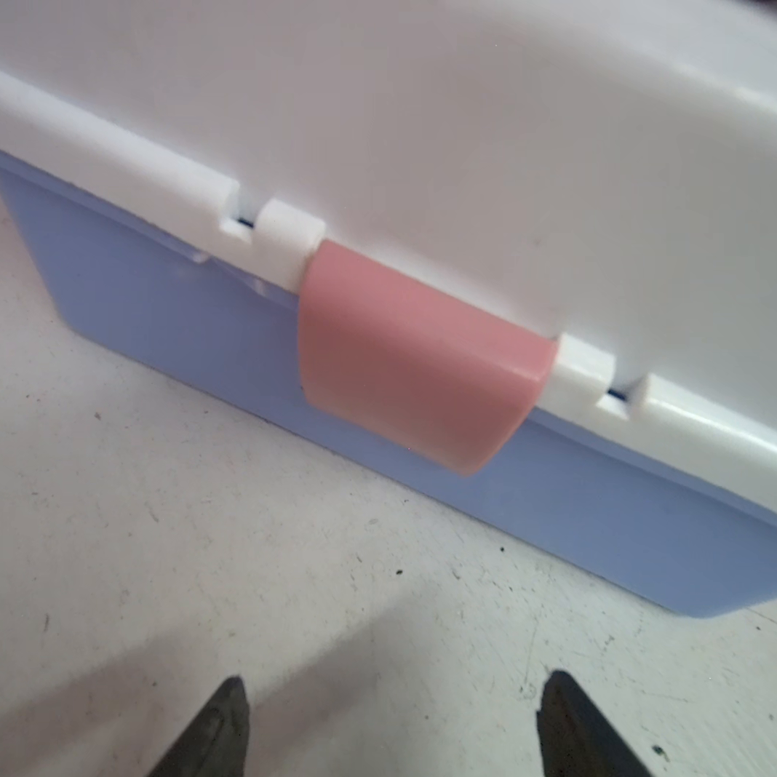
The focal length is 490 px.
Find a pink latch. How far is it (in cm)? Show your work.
Position in the image: (413, 365)
Edge pixels: (299, 314), (526, 416)
Size in pixels = √((526 - 299)² + (416 - 314)²) = 249 px
Actual size ≈ 4.5 cm
Distance = focal length × actual size / size in pixels = 490 × 4.5 / 249 = 8.9 cm
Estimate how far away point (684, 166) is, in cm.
6.5
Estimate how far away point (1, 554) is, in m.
0.129
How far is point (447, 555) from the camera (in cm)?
15.5
